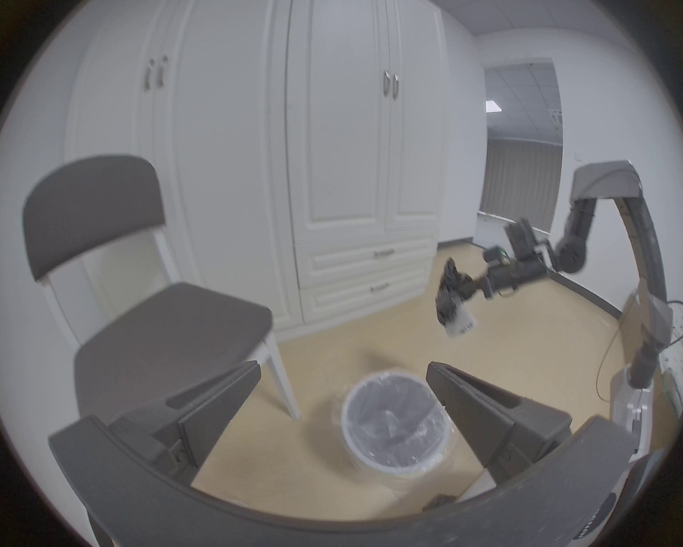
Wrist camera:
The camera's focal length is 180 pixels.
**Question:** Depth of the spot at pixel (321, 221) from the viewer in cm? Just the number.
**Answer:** 64.0

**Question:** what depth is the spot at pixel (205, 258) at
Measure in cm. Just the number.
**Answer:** 51.0

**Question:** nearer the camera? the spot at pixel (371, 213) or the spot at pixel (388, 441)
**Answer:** spot at pixel (388, 441)

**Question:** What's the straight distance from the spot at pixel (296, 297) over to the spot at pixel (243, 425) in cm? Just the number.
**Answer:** 50.4

